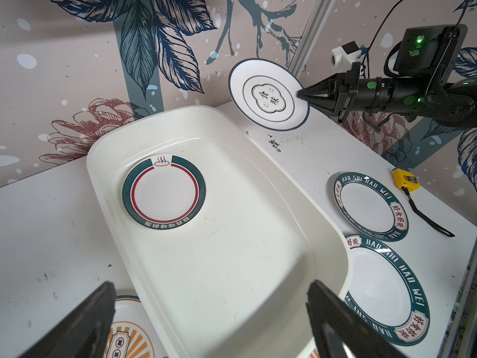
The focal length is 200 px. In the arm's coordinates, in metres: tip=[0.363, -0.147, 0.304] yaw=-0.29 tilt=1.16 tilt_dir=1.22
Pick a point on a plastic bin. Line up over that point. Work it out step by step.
Plastic bin: pixel (235, 264)
Where the gripper would land: (187, 332)
Error right in the image ≈ 0.083 m
Error up in the image ≈ 0.097 m
Image right, in the arm's axes = (cos(yaw), sin(yaw)) = (cos(-0.29), sin(-0.29)) = (0.958, -0.286)
Image up, in the arm's axes = (-sin(yaw), cos(yaw)) = (0.286, 0.958)
Move = error right · image right + error up · image up = 0.083 · (0.958, -0.286) + 0.097 · (0.286, 0.958) = (0.107, 0.069) m
Target = tip + move = (0.363, -0.147) + (0.107, 0.069) = (0.470, -0.078) m
Length of the move = √(0.107² + 0.069²) = 0.127 m
Lined up before moving (within 0.02 m)? 0.127 ≥ 0.02, so no
